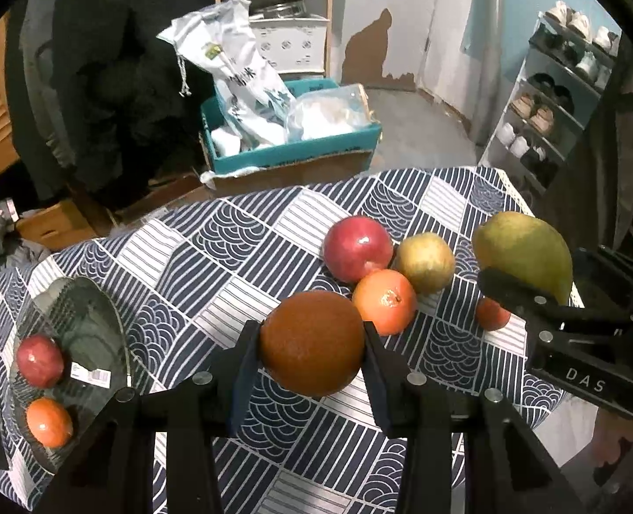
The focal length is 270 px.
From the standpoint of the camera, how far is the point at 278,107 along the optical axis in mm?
481

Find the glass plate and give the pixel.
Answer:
[104, 312]

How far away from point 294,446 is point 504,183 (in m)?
0.52

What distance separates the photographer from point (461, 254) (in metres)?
0.34

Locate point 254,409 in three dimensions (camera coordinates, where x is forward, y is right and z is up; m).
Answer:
(0.210, -0.055, -0.138)

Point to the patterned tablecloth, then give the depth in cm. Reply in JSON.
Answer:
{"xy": [204, 264], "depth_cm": 28.0}

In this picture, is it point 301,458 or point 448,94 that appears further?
point 448,94

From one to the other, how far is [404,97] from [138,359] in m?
1.85

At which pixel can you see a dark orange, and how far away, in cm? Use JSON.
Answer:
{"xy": [311, 342], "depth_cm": 9.5}

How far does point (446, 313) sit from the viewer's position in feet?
0.96

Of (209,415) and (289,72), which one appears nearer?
(209,415)

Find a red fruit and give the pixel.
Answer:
(40, 360)

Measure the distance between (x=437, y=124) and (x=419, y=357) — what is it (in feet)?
4.84

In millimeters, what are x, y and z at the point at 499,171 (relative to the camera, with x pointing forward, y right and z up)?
(415, 357, 165)

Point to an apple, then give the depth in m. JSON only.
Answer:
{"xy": [357, 249], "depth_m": 0.256}

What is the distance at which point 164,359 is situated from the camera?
213mm

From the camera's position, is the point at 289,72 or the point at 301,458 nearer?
the point at 301,458

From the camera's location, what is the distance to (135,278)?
0.26m

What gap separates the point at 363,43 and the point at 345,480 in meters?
1.81

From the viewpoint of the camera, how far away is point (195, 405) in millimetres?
61

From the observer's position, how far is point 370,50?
125.0cm

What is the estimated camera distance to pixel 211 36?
0.33 meters
